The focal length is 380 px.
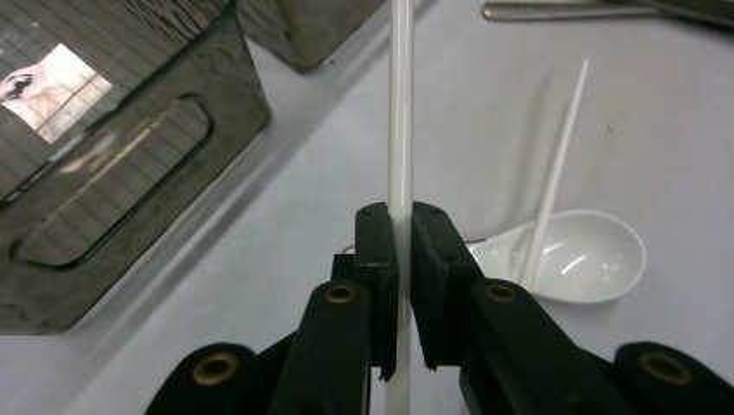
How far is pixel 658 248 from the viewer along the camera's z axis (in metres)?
0.19

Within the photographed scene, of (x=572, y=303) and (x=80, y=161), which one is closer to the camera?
(x=80, y=161)

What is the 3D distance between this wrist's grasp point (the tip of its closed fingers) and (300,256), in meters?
0.09

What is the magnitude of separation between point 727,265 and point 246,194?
0.24 metres

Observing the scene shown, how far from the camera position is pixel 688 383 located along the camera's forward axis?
2.06 inches

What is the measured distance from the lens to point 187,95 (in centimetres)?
14.4

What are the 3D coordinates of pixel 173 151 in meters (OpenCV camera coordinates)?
(-0.080, -0.024, 0.156)

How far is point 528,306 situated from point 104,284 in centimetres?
18.1

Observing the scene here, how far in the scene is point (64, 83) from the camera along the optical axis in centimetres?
21.3

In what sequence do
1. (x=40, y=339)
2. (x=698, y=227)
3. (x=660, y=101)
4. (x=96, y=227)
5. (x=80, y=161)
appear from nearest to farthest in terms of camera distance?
(x=80, y=161), (x=96, y=227), (x=40, y=339), (x=698, y=227), (x=660, y=101)

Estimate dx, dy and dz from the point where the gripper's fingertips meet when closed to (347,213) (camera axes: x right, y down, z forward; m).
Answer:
(-0.020, -0.005, 0.079)

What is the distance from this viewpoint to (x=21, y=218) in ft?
0.39

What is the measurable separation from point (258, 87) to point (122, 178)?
0.239ft

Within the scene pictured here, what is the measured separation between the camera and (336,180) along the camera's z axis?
19.8 centimetres

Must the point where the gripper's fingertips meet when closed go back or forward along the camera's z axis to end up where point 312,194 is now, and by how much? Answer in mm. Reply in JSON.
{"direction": "forward", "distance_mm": 82}

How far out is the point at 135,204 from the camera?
0.16 meters

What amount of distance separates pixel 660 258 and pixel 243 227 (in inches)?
8.26

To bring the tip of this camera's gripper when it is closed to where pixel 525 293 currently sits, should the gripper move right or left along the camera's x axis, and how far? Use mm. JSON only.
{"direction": "right", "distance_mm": 20}

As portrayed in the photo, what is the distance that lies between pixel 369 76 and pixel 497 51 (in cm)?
8.0

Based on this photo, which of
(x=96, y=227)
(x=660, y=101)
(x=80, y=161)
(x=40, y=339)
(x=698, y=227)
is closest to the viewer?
(x=80, y=161)

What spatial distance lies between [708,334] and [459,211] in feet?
0.42

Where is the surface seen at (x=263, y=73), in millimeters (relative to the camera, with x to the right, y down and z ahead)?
(-60, -79, 218)

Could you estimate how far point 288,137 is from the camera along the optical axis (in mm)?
206

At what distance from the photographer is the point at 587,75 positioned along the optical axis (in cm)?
22.0

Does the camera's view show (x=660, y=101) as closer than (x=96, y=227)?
No

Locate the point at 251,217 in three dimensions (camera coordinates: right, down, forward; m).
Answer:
(-0.059, 0.004, 0.191)

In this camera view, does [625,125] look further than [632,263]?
Yes
